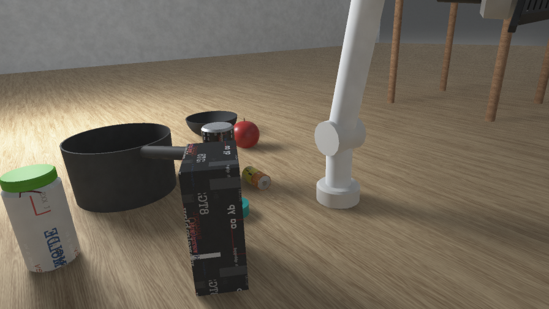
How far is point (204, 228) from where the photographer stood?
38.6cm

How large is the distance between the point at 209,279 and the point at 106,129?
487mm

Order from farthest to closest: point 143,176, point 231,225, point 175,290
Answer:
1. point 143,176
2. point 175,290
3. point 231,225

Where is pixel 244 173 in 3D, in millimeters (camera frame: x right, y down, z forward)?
(-63, 39, 706)

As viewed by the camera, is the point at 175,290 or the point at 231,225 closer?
the point at 231,225

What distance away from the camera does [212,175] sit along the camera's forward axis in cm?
36.4

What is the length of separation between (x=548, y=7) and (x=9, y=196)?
1.981 feet

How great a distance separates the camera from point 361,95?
535 mm

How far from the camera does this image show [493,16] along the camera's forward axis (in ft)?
1.07

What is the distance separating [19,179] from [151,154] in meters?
0.19

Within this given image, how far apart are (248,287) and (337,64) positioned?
254.9 centimetres

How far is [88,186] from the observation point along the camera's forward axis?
1.973ft

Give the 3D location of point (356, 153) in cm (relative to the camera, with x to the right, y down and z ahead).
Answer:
(20.6, -0.2, 85.7)

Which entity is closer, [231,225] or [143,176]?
[231,225]

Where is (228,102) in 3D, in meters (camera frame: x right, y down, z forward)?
(-0.205, -0.232, 1.507)

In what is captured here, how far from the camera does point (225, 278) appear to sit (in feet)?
1.35

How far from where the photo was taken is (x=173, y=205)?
637 mm

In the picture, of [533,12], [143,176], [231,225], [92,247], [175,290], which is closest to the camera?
[533,12]

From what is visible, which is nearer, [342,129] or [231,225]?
[231,225]

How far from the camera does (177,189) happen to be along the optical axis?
2.298ft

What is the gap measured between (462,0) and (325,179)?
0.36 metres

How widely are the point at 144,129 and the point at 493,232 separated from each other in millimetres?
695

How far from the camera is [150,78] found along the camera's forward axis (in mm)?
2358
